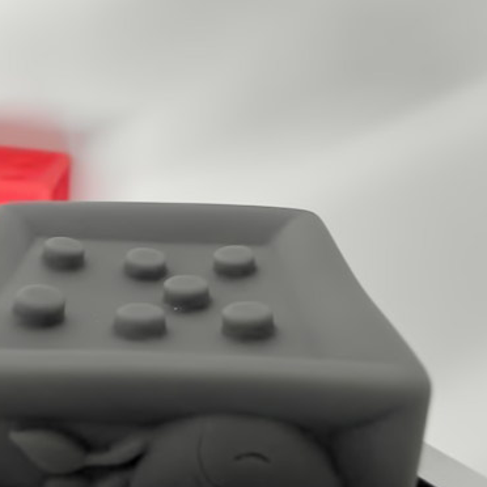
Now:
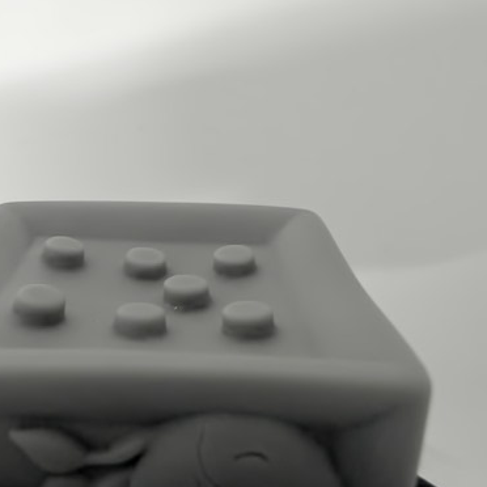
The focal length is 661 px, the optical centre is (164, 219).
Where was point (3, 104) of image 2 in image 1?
out of view
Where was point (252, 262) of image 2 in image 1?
moved
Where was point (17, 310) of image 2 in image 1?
on the gripper
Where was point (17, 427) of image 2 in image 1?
on the gripper
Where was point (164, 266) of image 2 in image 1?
moved
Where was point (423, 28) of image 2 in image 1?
out of view
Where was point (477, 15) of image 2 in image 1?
out of view
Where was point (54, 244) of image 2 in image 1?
moved
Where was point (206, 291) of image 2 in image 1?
moved
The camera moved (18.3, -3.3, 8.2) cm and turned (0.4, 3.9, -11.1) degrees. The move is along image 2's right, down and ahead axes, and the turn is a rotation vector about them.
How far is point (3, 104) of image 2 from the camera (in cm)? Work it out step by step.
Same point in image 1: out of view, so can't triangulate
Depth by eye ≈ 17.8 cm
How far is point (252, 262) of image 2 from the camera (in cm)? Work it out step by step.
Same point in image 1: it moved, so can't triangulate
Depth by eye ≈ 9.2 cm
